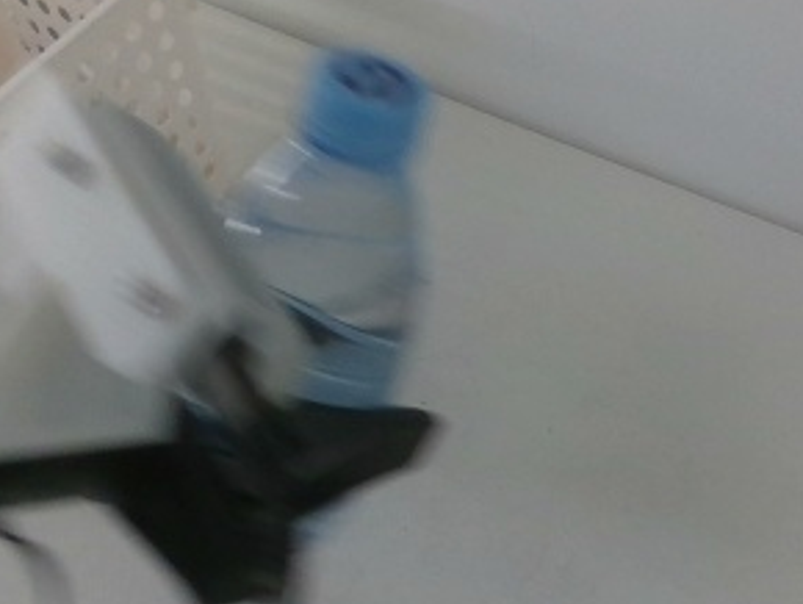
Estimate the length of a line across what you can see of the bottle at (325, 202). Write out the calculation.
Actual size ≈ 9.7 cm
Edges: (319, 399), (330, 53)
Size in pixels = sqrt((330 - 319)^2 + (399 - 53)^2) = 346 px
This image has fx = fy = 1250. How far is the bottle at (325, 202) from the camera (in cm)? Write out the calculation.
Depth = focal length * actual size / size in pixels = 1250 * 9.7 / 346 = 35.0 cm
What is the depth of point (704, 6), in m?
0.56
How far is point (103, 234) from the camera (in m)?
0.27
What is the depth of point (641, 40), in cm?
59.5
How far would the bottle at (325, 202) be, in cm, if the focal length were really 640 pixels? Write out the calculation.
Depth = focal length * actual size / size in pixels = 640 * 9.7 / 346 = 17.9 cm
